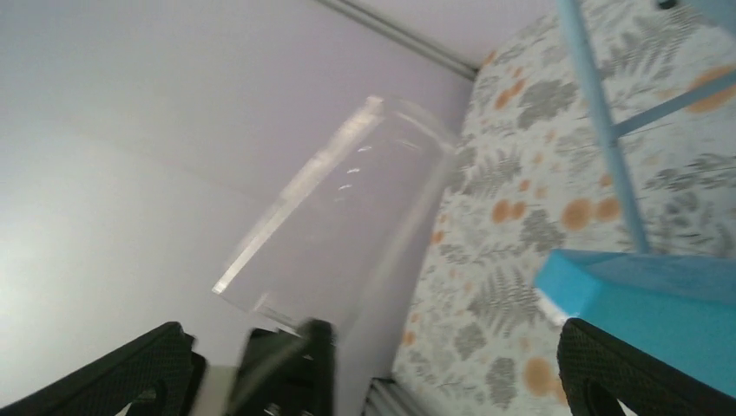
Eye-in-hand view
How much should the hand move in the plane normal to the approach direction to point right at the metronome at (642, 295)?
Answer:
5.0 inches to the right and 1.6 inches down.
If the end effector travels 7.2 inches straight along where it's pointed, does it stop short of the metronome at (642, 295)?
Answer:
No.
